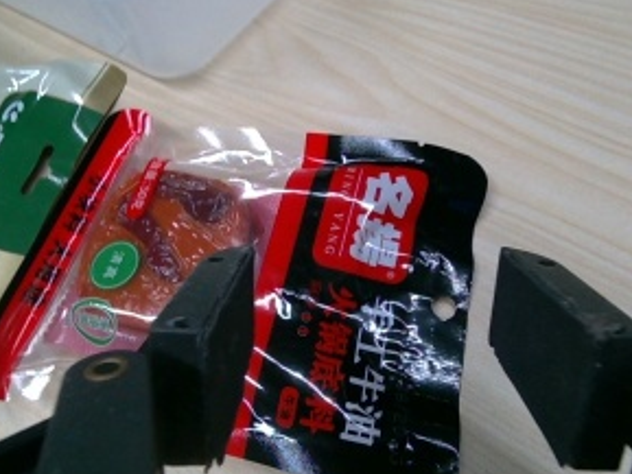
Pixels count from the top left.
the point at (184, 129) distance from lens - 0.210 m
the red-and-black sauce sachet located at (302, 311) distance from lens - 0.147 m
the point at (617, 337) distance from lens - 0.066 m
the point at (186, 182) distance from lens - 0.168 m
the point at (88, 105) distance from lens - 0.218 m
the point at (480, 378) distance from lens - 0.143 m
